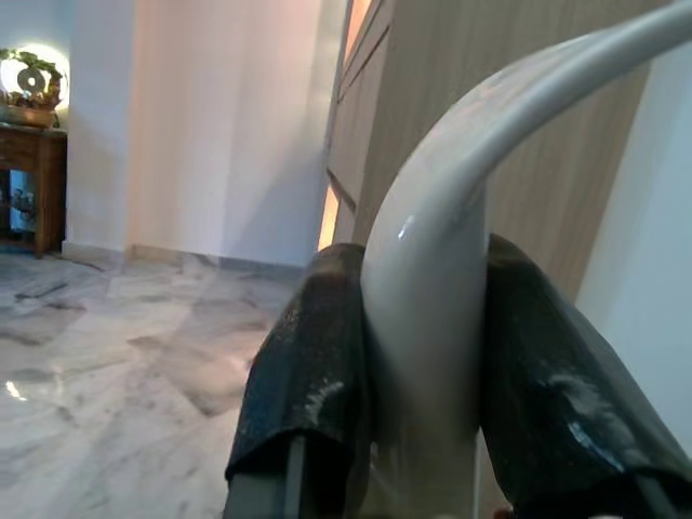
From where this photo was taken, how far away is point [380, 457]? approximately 2.9 inches
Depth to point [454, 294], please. approximately 2.5 inches
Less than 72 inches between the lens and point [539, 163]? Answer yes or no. yes
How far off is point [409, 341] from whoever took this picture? approximately 2.5 inches
